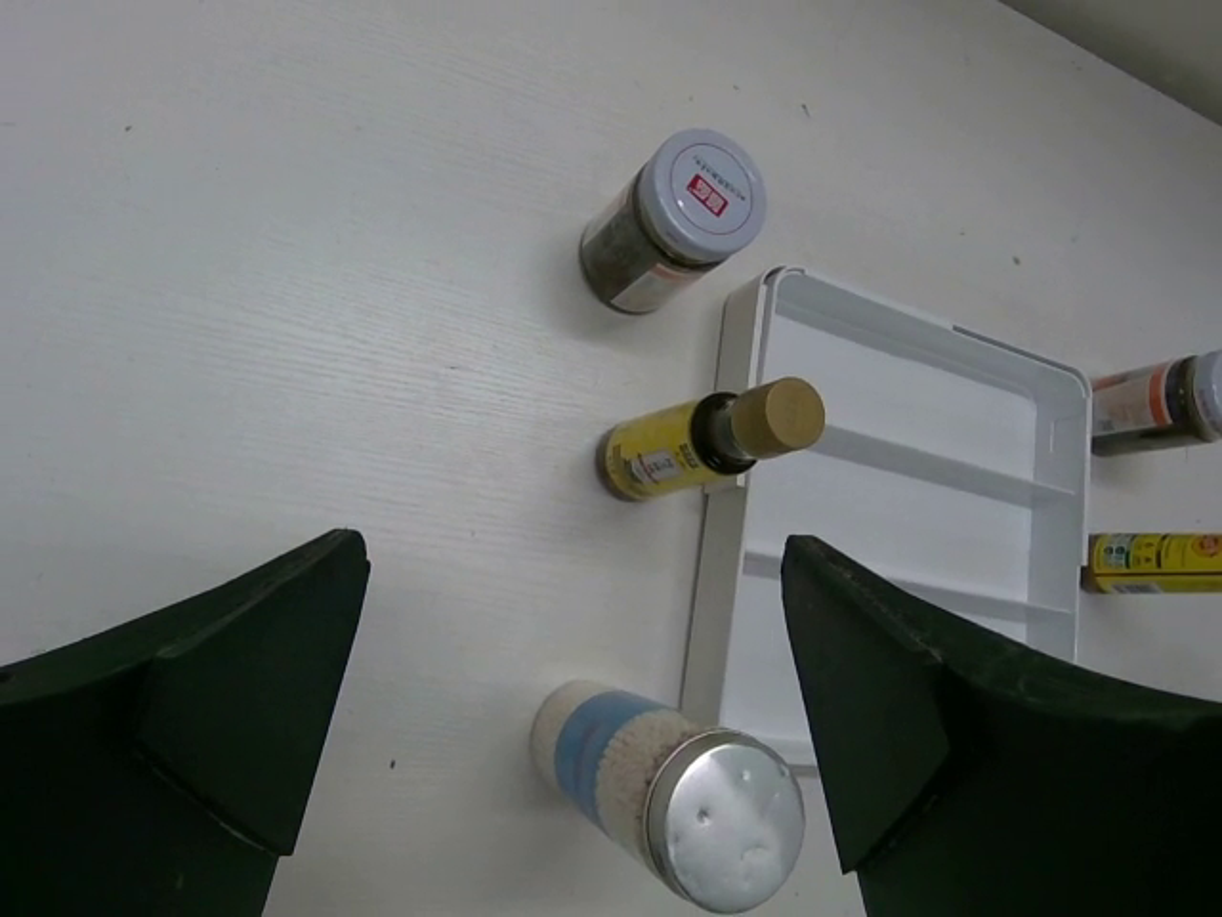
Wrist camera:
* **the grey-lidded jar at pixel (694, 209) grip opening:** 0.056 meters
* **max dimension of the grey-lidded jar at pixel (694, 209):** 0.106 meters
